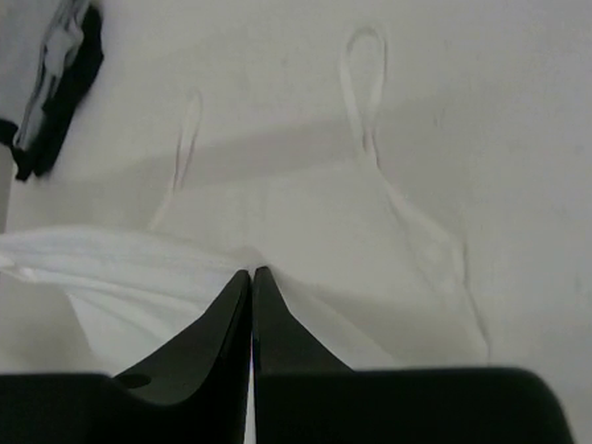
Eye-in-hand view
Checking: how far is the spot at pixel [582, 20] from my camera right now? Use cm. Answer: 26.9 centimeters
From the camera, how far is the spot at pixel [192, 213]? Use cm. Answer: 43.7 centimeters
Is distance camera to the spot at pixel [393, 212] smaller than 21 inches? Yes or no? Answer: yes
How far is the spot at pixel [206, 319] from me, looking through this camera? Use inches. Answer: 4.2 inches
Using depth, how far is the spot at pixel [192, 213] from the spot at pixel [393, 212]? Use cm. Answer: 18.6 centimeters
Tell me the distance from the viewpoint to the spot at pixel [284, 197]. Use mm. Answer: 377 millimeters
